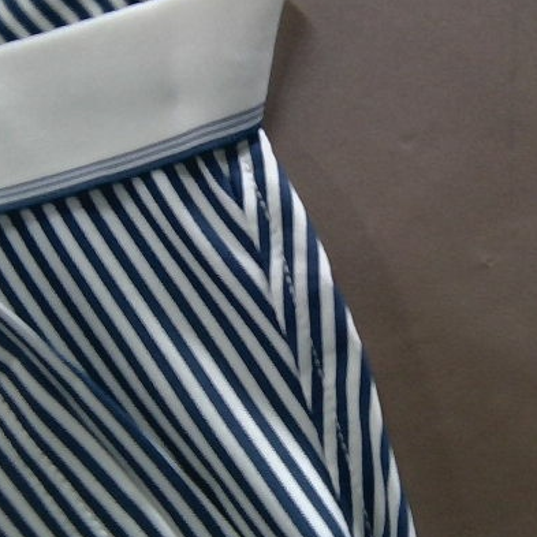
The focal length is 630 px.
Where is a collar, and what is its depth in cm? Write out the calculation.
Location: (103, 99)
Edge pixels: (59, 28), (101, 182)
Size in pixels = sqrt((101 - 59)**2 + (182 - 28)**2) = 160 px
True size ~ 4.0 cm
Distance from the camera = focal length * true size / size in pixels = 630 * 4.0 / 160 = 15.8 cm
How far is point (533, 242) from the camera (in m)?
0.153
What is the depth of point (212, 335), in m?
0.153
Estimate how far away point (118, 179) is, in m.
0.157
